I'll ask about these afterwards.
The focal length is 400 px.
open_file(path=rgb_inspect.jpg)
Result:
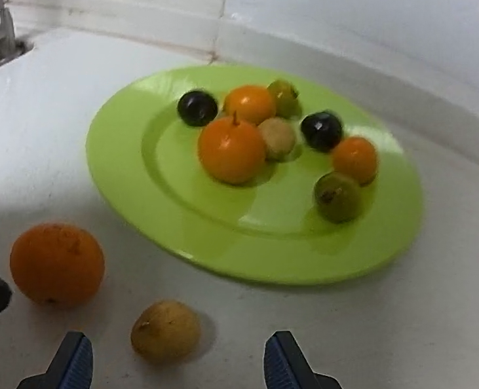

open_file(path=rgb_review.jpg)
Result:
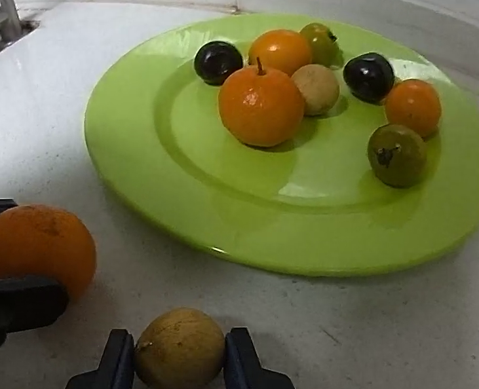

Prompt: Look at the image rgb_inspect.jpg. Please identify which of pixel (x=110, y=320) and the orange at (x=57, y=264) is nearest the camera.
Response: Looks like the orange at (x=57, y=264).

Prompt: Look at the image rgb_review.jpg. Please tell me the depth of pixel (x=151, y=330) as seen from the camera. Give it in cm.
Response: Pixel (x=151, y=330) sits about 10.8 cm away.

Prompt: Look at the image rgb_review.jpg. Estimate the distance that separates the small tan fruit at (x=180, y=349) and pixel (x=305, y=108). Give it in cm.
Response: The distance is about 12.7 cm.

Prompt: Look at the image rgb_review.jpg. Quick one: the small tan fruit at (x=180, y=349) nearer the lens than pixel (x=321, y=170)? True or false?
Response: true

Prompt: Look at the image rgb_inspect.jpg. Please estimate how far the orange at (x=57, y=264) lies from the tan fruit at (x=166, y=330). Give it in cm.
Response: 5.1 cm or so.

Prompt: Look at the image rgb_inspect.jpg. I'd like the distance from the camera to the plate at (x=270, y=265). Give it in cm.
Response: The depth is 18.6 cm.

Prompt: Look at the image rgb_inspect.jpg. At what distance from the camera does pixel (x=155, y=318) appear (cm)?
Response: Depth: 14.8 cm.

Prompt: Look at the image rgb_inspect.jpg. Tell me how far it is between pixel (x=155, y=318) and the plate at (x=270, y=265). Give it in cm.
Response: About 6.2 cm.

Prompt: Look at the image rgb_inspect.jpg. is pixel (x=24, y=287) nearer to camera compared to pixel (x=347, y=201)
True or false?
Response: true

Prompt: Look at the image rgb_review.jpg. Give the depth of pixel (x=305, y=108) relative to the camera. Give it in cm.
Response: About 18.6 cm from the camera.

